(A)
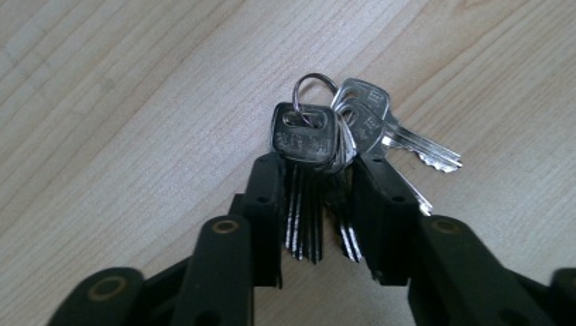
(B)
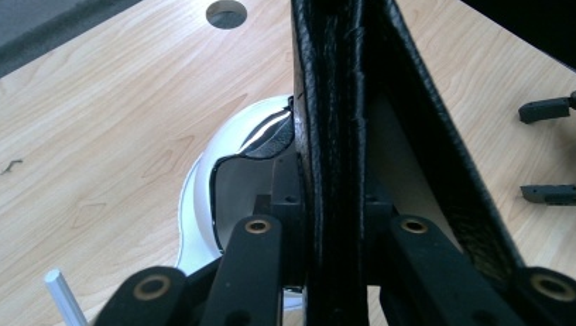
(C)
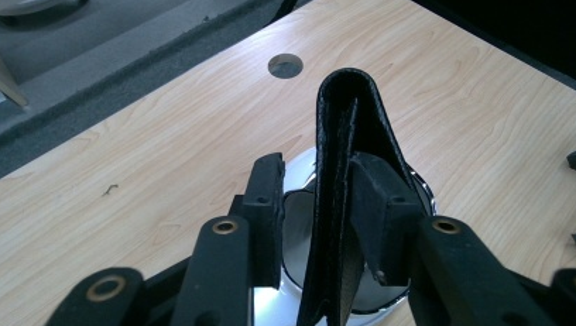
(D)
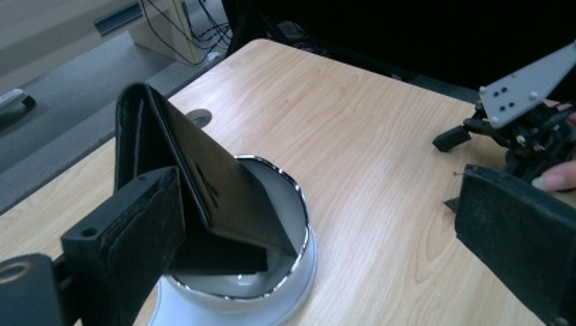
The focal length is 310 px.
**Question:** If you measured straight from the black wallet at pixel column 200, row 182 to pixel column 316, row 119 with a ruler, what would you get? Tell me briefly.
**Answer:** 32.5 cm or so.

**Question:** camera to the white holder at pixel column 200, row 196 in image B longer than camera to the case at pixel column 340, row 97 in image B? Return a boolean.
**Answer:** True

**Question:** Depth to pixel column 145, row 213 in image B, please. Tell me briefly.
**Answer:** Depth: 27.0 cm.

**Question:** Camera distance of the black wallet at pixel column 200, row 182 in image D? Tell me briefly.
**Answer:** 16.0 cm, roughly.

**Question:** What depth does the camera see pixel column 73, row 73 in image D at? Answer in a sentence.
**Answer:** It's 181.4 cm away.

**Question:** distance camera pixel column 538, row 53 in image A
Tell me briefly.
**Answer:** 10.9 cm.

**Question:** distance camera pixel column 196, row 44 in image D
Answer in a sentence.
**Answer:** It's about 186.7 cm away.

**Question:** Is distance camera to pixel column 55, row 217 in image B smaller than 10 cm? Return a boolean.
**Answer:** False

